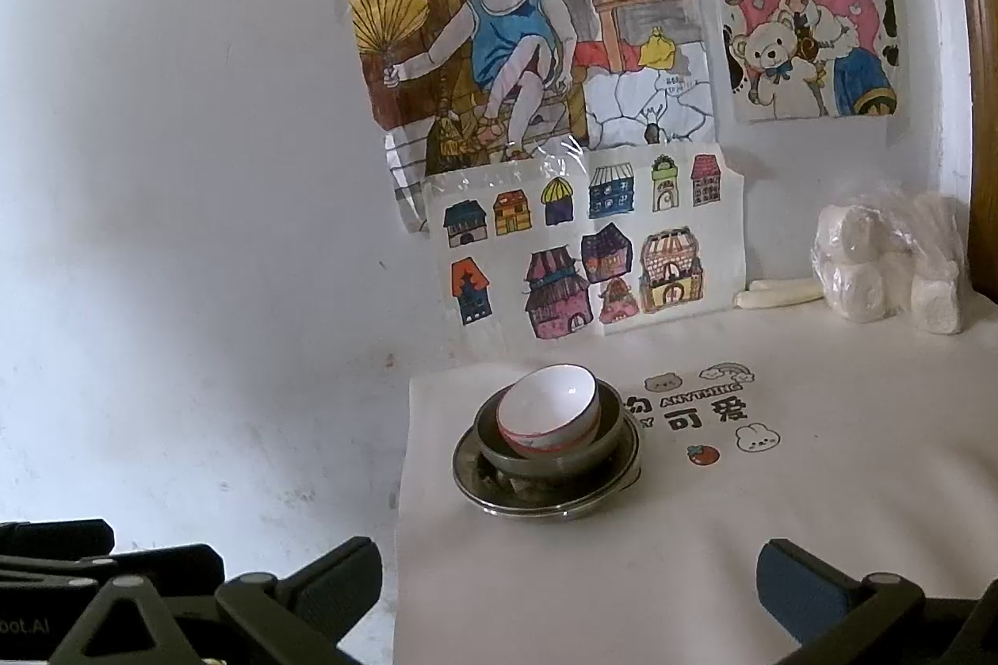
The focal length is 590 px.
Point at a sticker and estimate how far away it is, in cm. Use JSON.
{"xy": [472, 296], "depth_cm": 69.6}
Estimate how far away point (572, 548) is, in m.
0.455
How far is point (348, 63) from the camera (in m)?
0.526
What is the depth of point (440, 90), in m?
0.562
